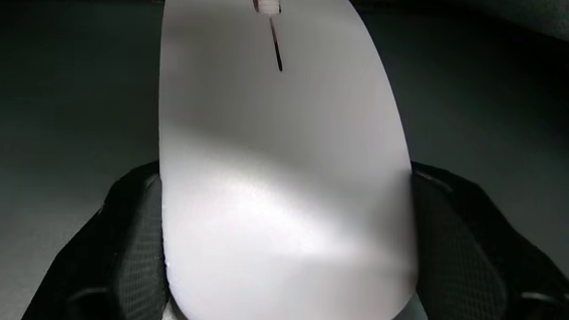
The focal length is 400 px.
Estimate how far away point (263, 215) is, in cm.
8.2
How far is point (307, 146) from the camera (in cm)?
9.0
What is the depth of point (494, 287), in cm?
6.1
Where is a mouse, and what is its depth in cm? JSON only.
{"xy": [286, 203], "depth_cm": 8.4}
